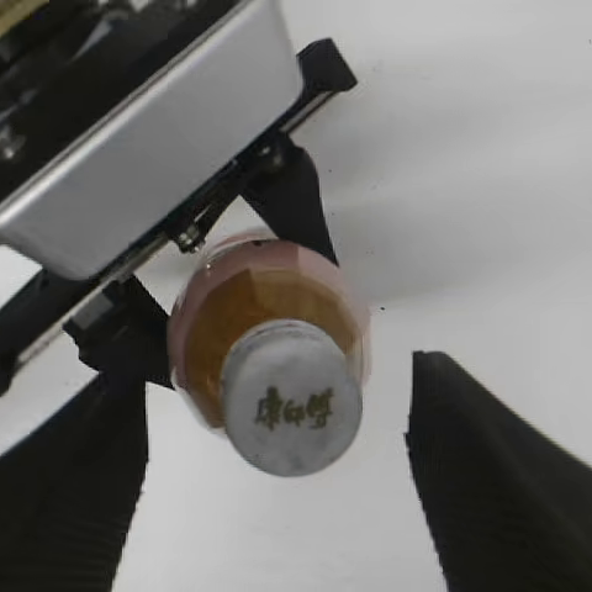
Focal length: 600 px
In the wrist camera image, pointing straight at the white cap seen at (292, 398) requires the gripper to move up.
